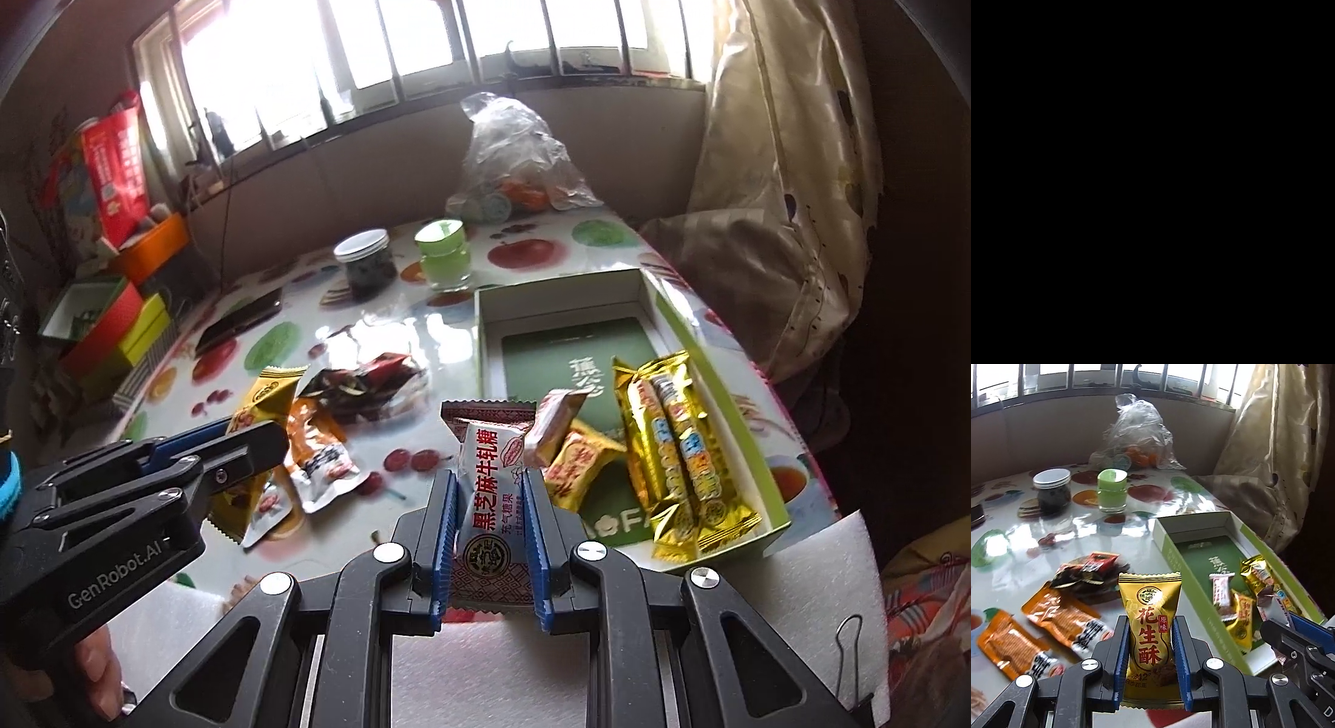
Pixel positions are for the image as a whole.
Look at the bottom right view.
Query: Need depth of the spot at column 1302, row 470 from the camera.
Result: Maybe 55.8 centimetres.
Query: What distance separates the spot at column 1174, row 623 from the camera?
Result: 10.8 centimetres or so.
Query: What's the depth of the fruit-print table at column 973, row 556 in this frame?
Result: About 25.9 centimetres.
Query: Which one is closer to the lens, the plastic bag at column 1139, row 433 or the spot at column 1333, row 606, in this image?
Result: Looks like the plastic bag at column 1139, row 433.
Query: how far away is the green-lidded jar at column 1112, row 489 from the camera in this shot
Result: Close to 35.6 centimetres.
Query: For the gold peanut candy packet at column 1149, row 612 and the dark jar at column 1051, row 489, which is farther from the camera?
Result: I think the dark jar.
